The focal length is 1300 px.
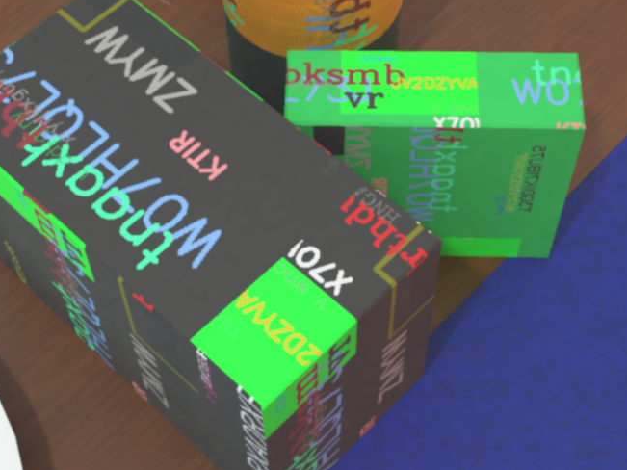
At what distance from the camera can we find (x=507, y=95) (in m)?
0.366

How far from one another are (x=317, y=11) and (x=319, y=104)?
4.3cm

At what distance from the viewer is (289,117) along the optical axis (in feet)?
1.191

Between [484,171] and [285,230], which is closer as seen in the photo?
[285,230]

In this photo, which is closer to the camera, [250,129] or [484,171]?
[250,129]

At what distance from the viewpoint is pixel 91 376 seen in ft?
1.322

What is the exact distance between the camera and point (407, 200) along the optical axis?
0.395 m

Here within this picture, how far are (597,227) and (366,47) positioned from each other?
9.7 centimetres

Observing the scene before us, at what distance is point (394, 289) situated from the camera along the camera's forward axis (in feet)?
1.068

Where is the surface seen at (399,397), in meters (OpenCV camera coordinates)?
(0.026, 0.049, 0.395)

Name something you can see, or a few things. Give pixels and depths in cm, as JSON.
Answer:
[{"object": "box", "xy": [451, 137], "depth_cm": 36.6}]

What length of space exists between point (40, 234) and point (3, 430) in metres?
0.060

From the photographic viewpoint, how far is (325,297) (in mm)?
322

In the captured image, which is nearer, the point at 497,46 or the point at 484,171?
the point at 484,171

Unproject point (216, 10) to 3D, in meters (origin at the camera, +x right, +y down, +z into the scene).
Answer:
(-0.036, -0.083, 0.479)

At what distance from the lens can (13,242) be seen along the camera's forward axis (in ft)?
1.274

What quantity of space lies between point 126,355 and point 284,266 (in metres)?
0.074

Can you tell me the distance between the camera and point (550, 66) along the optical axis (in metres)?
0.371
